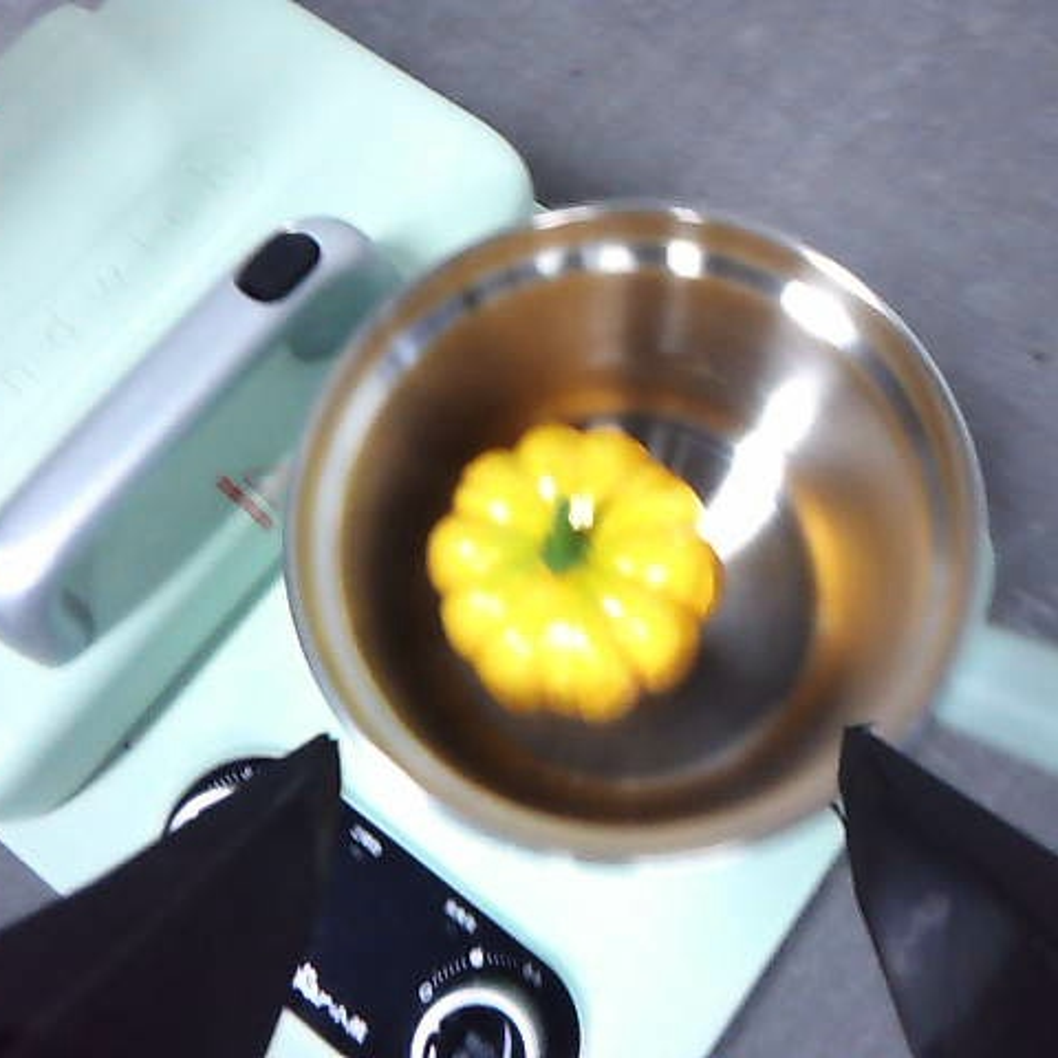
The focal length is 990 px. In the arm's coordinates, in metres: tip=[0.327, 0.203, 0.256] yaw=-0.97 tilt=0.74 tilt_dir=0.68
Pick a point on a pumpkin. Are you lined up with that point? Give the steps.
Pumpkin: pixel (569, 565)
Where the gripper would land if lowered vertically: (617, 821)
Gap right in the picture ≈ -0.013 m
Gap up in the picture ≈ 0.065 m
Picture right, in the arm's axes = (cos(yaw), sin(yaw)) = (cos(-0.97), sin(-0.97)) = (0.565, -0.825)
Picture up, in the arm's axes = (-sin(yaw), cos(yaw)) = (0.825, 0.565)
Move = gap right × picture right + gap up × picture up = -0.013 × (0.565, -0.825) + 0.065 × (0.825, 0.565) = (0.046, 0.047) m
Target = tip + move = (0.327, 0.203) + (0.046, 0.047) = (0.373, 0.250) m
Distance to move = √(0.046² + 0.047²) = 0.066 m
Lined up (within 0.02 m)? 0.066 ≥ 0.02, so no
